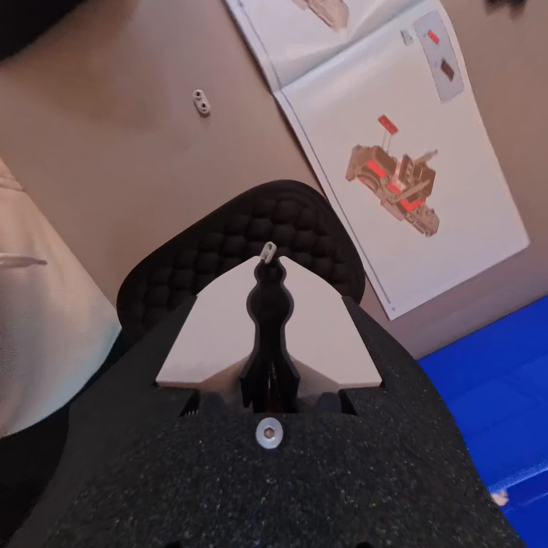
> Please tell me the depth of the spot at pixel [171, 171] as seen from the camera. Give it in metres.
0.173
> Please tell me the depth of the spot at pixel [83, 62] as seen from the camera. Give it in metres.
0.160
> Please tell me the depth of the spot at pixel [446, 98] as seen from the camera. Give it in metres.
0.168
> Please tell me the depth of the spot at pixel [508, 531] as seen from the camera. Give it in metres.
0.041
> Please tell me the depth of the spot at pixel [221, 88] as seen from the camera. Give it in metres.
0.165
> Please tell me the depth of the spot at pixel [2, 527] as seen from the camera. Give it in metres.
0.193
